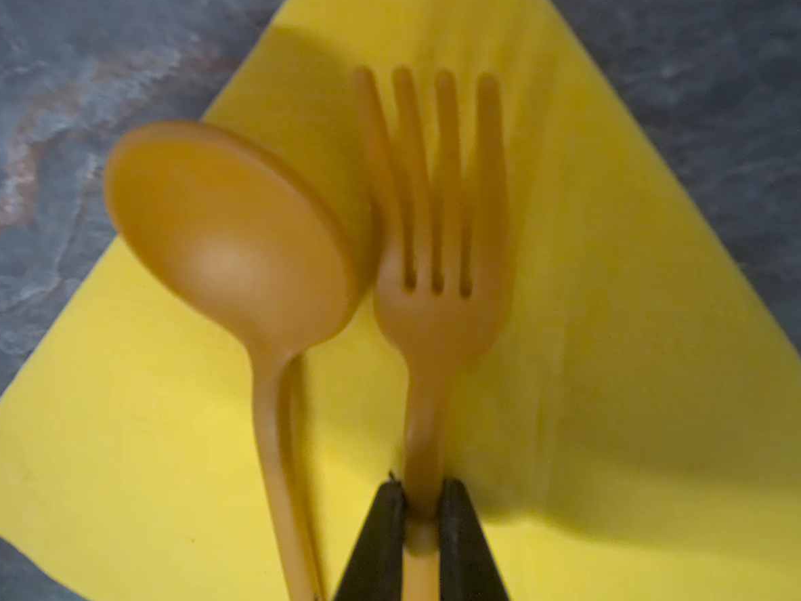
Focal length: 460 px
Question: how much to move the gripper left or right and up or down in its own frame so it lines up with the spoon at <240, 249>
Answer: 2.8 cm to the left and 5.4 cm up.

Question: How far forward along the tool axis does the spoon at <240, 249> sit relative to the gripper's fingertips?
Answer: 0.5 cm.

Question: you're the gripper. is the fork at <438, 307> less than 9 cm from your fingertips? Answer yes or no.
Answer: Yes.

